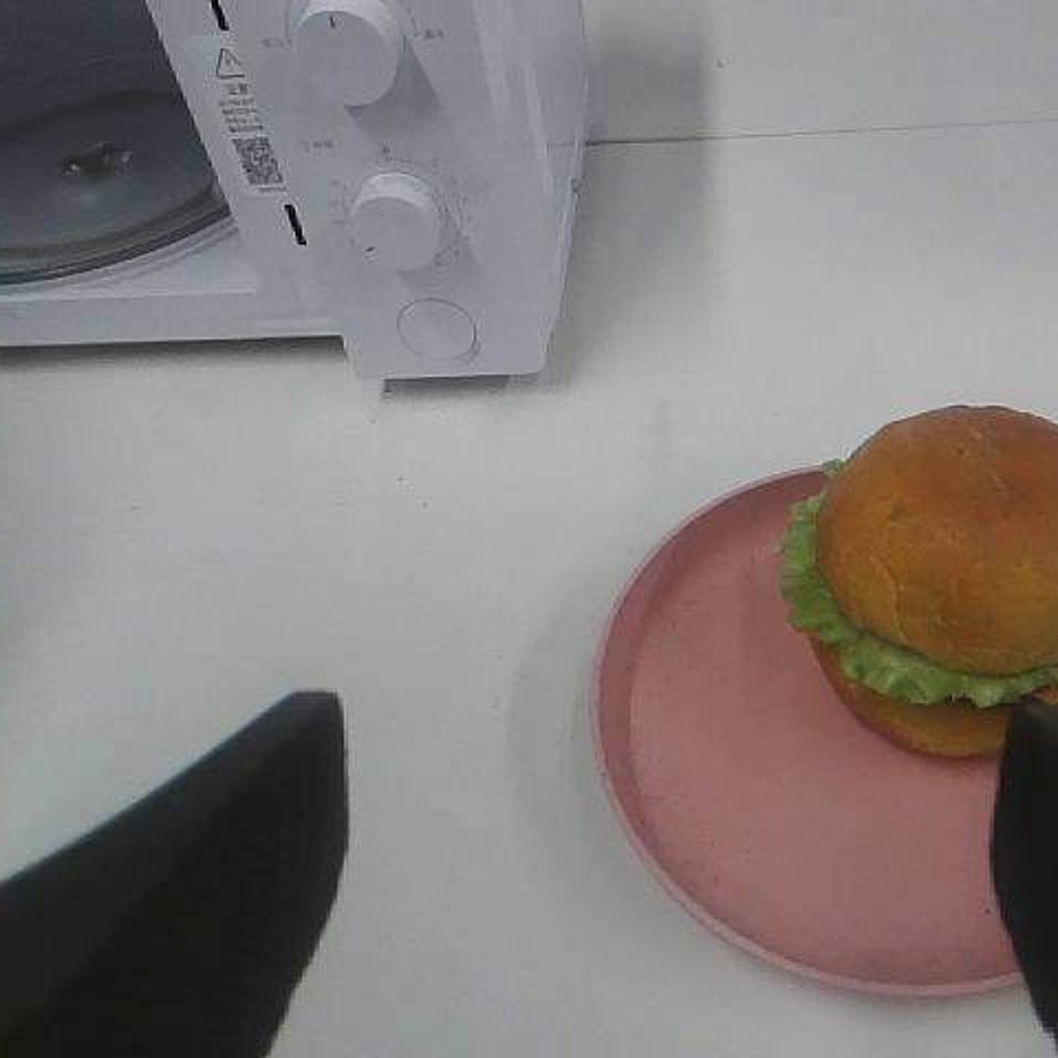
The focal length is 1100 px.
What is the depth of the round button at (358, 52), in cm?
38.1
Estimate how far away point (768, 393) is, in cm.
52.5
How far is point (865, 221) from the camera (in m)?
0.614
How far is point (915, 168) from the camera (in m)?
0.645
